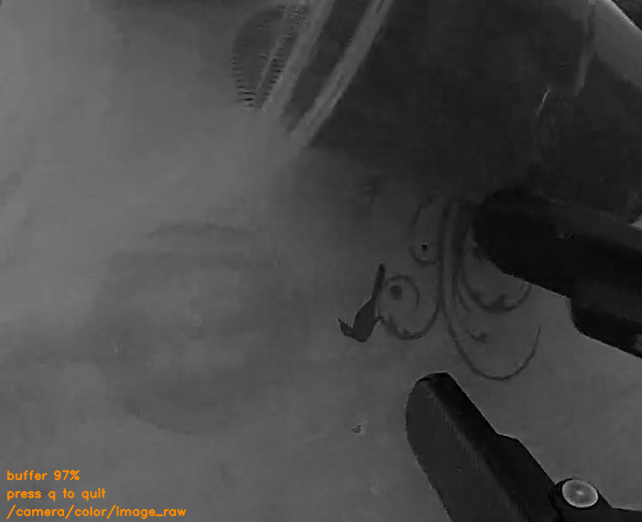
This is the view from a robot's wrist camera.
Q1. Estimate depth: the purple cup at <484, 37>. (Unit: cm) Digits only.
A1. 7.6

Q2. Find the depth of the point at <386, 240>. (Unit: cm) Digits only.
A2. 13.1

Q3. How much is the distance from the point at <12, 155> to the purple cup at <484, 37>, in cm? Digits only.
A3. 11.0

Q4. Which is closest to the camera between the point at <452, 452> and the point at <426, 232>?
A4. point at <452, 452>

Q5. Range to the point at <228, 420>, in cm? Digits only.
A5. 11.7

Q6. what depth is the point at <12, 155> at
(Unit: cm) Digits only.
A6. 11.7

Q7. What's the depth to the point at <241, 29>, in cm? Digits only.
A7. 13.5

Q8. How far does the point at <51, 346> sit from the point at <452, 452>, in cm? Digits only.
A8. 8.9

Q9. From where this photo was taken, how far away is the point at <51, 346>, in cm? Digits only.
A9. 11.2

